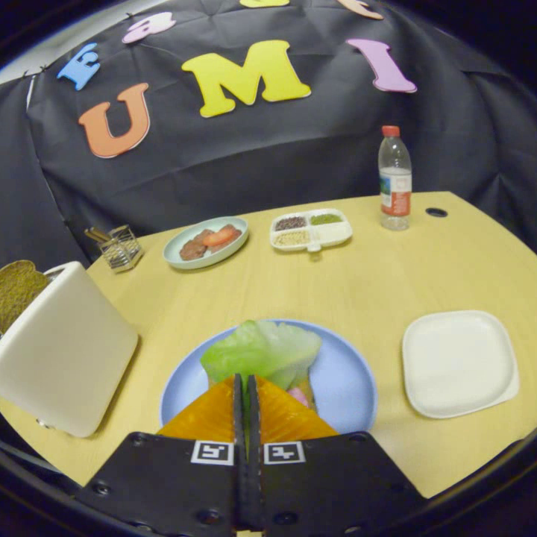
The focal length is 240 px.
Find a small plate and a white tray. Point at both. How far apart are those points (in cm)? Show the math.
Small plate: at (170, 252), depth ≈ 54.9 cm
White tray: at (329, 233), depth ≈ 44.4 cm
Gap across the image ≈ 34.7 cm
Depth gap = 54.9 - 44.4 = 10.5 cm
Straight-line distance = √(gap across the image² + depth gap²) = √(34.7² + 10.5²) = 36.3 cm
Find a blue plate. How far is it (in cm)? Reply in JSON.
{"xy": [339, 374], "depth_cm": 20.3}
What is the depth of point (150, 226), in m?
0.854
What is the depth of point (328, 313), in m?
0.297
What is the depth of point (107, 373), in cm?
23.9
